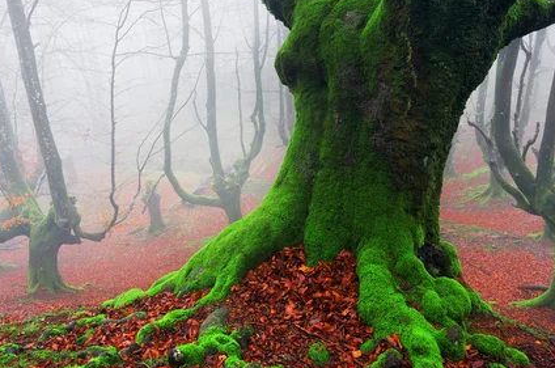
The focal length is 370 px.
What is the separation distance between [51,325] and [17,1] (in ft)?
37.2

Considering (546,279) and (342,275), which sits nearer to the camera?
(342,275)

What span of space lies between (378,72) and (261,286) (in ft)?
8.48

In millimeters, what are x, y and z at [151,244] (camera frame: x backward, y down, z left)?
(-15578, 2539, 5317)

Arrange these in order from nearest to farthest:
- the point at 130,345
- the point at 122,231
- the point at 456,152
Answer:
the point at 130,345 < the point at 122,231 < the point at 456,152

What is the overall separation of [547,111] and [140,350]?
916 centimetres

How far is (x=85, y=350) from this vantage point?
325 cm

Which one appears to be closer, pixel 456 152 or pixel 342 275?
pixel 342 275

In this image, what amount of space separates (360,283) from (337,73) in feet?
7.40

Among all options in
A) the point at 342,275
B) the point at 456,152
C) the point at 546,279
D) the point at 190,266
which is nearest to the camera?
the point at 342,275

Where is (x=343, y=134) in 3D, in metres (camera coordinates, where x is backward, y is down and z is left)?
(-4.15, -0.56, -0.75)

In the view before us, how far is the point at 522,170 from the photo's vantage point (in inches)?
312

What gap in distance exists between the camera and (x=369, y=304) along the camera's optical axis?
11.4 ft

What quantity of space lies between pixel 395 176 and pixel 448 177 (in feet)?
50.7

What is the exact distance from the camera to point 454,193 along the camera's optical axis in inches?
640

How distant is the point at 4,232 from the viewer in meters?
10.9

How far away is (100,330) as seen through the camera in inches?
151

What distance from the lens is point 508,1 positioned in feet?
10.5

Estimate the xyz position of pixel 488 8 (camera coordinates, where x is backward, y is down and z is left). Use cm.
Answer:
(-320, -152, -184)

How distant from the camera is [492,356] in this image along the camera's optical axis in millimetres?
3226

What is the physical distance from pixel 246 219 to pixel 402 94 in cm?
246

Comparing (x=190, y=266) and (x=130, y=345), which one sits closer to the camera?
(x=130, y=345)

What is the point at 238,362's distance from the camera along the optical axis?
9.55ft
